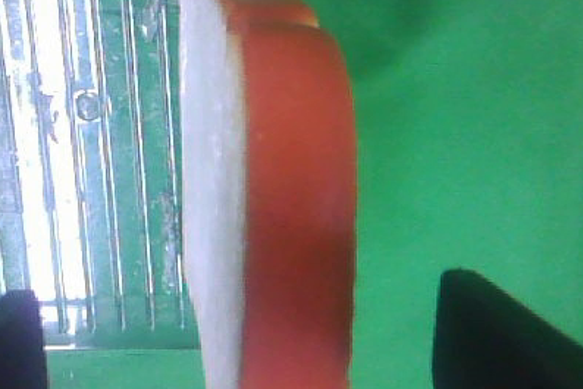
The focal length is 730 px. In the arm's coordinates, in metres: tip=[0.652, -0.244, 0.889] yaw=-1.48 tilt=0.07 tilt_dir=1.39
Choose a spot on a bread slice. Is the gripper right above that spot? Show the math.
Bread slice: pixel (266, 106)
Going straight down, the gripper lands at: (228, 331)
Error right in the image ≈ 0.005 m
Error up in the image ≈ 0.035 m
Image right, in the arm's axes = (cos(yaw), sin(yaw)) = (cos(-1.48), sin(-1.48)) = (0.091, -0.996)
Image up, in the arm's axes = (-sin(yaw), cos(yaw)) = (0.996, 0.091)
Move = error right · image right + error up · image up = 0.005 · (0.091, -0.996) + 0.035 · (0.996, 0.091) = (0.035, -0.002) m
New position = tip + move = (0.652, -0.244) + (0.035, -0.002) = (0.687, -0.246) m
Distance to move = √(0.035² + (-0.002)²) = 0.035 m
Lined up (within 0.02 m)? 0.035 ≥ 0.02, so no
